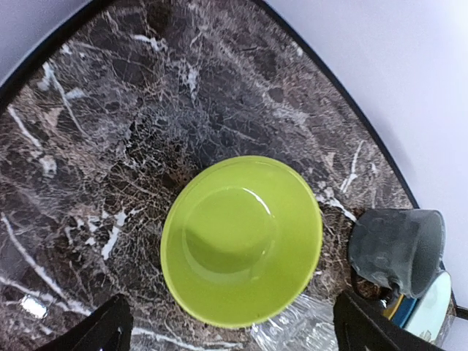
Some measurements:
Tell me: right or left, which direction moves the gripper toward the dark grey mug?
right
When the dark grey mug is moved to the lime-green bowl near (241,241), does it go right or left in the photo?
left
